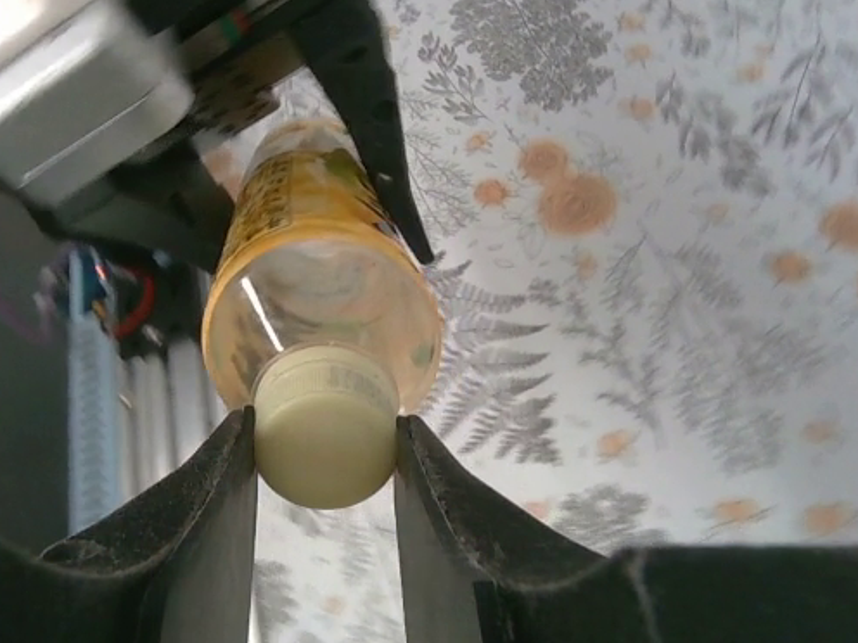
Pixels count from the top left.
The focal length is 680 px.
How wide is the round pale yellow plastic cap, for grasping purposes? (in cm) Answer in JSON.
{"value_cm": 2.7}
